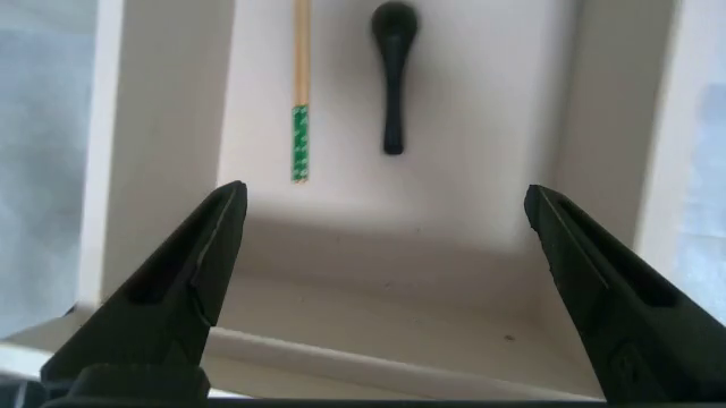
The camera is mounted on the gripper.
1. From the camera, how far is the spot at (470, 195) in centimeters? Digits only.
36.9
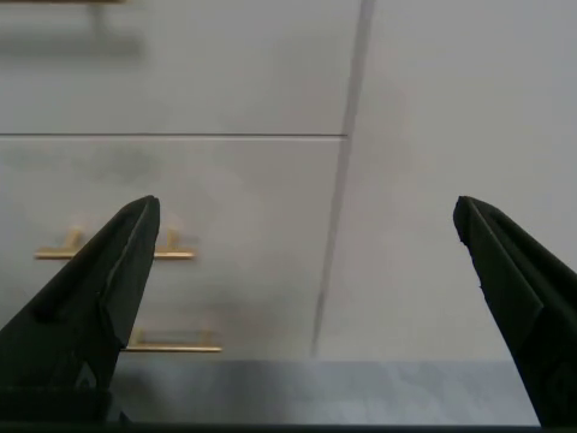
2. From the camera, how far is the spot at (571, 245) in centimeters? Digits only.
46.2
